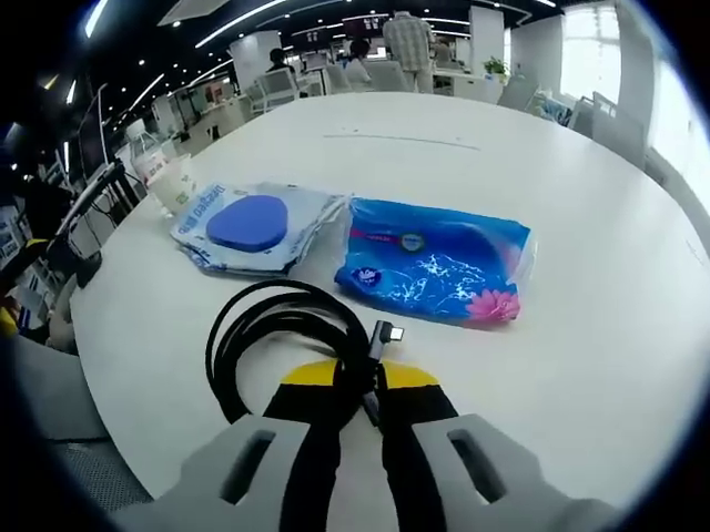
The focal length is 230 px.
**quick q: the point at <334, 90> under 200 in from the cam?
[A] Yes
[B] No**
[A] Yes

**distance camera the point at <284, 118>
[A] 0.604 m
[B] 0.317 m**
[A] 0.604 m

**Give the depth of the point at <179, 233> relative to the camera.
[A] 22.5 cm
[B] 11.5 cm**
[A] 22.5 cm

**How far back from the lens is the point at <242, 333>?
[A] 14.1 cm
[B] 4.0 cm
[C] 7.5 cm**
[A] 14.1 cm

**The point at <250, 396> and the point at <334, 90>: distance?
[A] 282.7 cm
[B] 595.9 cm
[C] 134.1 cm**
[A] 282.7 cm

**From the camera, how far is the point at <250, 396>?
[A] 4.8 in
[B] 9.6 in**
[A] 4.8 in

